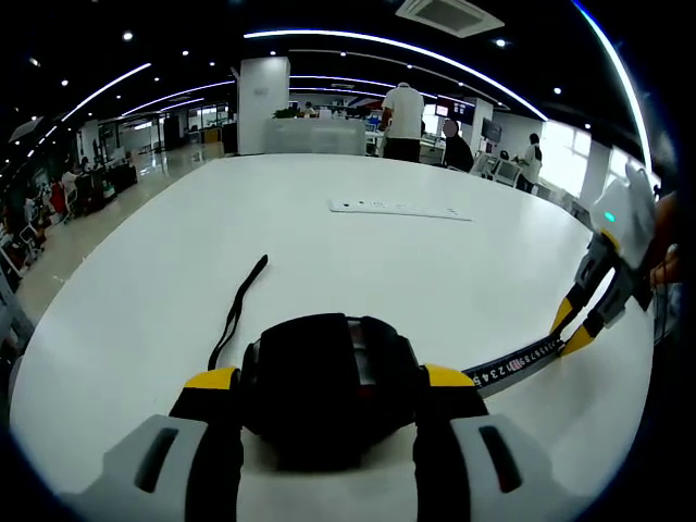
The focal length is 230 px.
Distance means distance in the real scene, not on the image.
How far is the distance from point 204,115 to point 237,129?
46.48 inches

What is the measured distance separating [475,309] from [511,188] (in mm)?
1214

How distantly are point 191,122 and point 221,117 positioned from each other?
33.11 inches

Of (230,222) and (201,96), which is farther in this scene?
(201,96)

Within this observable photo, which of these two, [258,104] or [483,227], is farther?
[258,104]

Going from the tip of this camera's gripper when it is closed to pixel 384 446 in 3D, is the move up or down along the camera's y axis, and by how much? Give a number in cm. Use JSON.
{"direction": "down", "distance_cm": 5.4}

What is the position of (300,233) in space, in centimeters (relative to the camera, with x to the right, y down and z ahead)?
(-4.9, -4.3, 30.5)

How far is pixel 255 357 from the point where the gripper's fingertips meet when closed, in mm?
52

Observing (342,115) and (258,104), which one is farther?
(342,115)

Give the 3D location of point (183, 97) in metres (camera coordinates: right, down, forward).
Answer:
(-3.938, -4.293, 3.641)

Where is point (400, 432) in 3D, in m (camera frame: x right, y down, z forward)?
(0.041, 0.108, 0.114)

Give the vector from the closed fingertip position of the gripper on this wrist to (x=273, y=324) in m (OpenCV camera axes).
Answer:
(-0.056, -0.009, 0.065)

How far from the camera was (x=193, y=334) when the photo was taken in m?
0.159

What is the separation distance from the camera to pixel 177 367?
0.132m

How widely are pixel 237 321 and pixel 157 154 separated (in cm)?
613.9

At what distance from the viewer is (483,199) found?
1.919ft

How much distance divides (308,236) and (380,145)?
314.2 cm

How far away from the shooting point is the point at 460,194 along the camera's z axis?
581 mm

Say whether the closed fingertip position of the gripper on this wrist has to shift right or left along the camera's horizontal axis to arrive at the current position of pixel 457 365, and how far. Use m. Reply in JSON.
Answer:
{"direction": "right", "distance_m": 0.094}

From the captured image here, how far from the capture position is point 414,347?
171 mm

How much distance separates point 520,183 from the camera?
285.5 cm

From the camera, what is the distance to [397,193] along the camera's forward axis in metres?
0.491

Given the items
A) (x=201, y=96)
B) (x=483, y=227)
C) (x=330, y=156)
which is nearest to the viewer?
(x=483, y=227)

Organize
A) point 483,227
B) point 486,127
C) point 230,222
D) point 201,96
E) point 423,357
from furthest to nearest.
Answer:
point 201,96
point 486,127
point 483,227
point 230,222
point 423,357

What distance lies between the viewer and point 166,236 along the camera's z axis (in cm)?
28.1

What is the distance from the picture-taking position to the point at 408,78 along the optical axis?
4.478m

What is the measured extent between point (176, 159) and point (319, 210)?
5.532 m
